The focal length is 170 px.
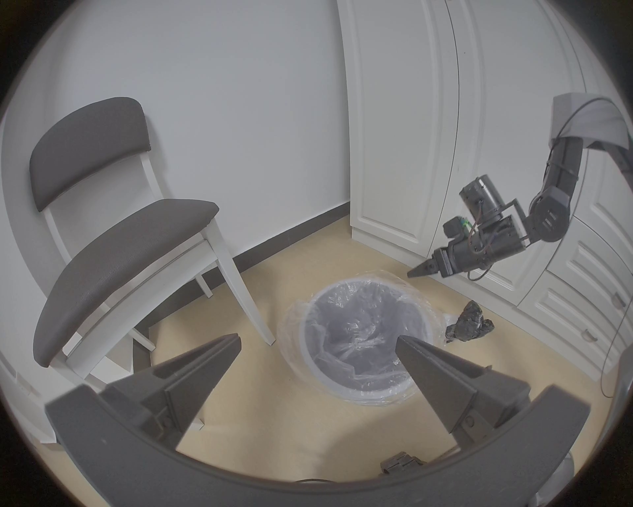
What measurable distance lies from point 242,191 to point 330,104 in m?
0.624

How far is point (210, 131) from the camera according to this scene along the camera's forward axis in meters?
0.443

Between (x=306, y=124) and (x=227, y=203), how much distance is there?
1.643ft

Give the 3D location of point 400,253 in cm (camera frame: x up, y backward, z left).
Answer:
(0.3, -70.5, -37.1)

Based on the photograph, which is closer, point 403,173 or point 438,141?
point 438,141

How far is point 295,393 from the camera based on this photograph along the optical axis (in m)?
0.362

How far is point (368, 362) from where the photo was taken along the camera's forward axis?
1.084 feet

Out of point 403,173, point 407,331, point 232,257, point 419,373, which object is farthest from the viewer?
point 232,257

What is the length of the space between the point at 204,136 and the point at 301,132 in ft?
1.364

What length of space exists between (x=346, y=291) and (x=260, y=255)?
57.6 cm

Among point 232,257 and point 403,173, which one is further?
point 232,257

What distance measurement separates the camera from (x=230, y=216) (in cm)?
63.7

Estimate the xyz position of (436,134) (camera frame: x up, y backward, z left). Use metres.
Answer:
(0.353, -0.373, -0.354)

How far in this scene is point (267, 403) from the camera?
0.341 meters

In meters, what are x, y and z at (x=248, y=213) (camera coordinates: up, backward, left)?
(0.172, -0.683, 0.288)

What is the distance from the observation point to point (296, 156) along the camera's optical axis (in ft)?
2.346

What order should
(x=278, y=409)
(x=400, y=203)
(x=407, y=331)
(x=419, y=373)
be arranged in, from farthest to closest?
(x=400, y=203) → (x=278, y=409) → (x=407, y=331) → (x=419, y=373)

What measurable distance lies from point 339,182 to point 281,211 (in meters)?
0.421

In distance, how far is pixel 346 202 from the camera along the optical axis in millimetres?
1094

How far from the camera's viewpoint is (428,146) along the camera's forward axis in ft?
1.347

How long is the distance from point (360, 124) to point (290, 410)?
3.043 ft

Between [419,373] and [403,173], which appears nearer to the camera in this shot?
[419,373]

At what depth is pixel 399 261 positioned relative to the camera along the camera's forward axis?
28.92 inches
